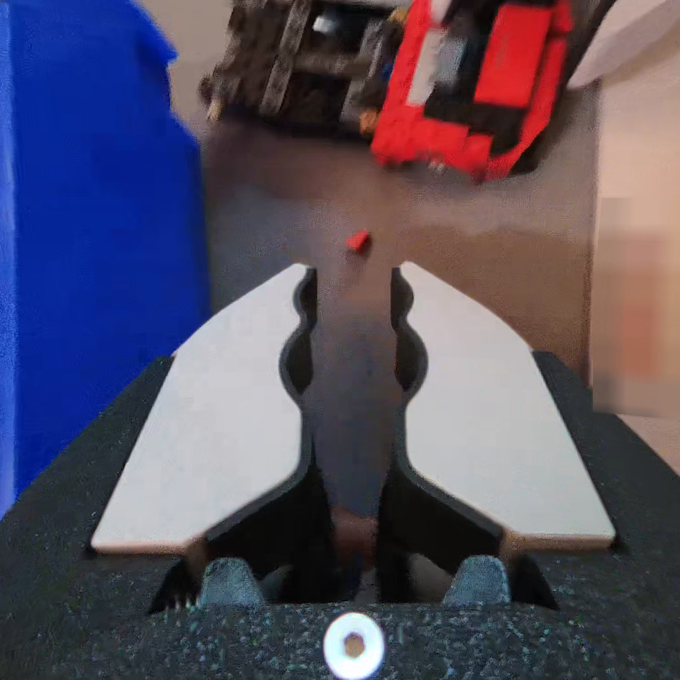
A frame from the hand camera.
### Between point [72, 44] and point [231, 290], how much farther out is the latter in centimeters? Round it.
Approximately 8 centimetres

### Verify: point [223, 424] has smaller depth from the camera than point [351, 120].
Yes

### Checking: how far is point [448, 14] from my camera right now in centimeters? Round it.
Approximately 14 centimetres

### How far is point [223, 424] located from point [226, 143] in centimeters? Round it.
Approximately 15 centimetres

